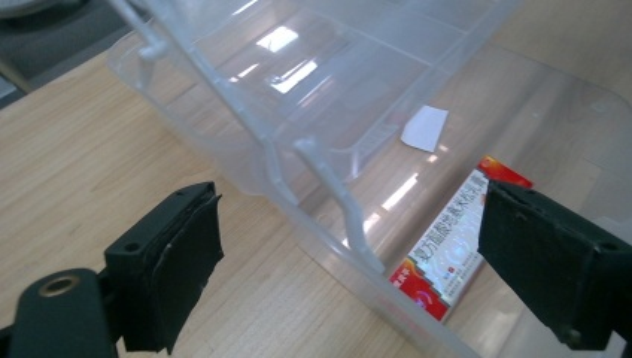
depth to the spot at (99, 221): 27.9 centimetres
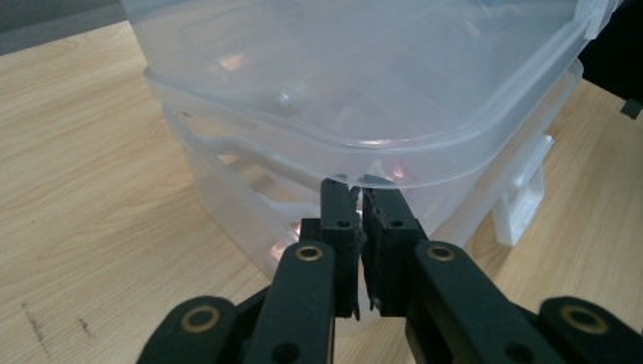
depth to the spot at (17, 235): 23.1 centimetres
